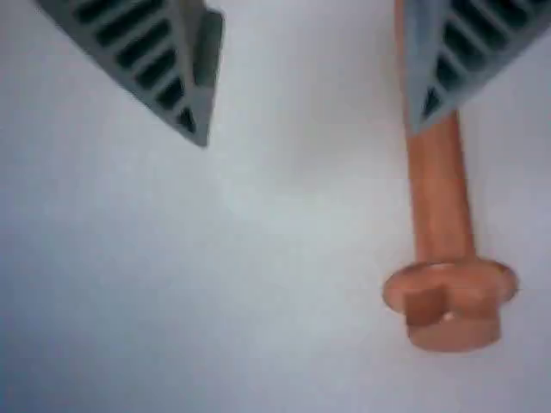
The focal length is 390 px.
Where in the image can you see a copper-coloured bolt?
(440, 258)

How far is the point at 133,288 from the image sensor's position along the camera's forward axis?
6.52 inches
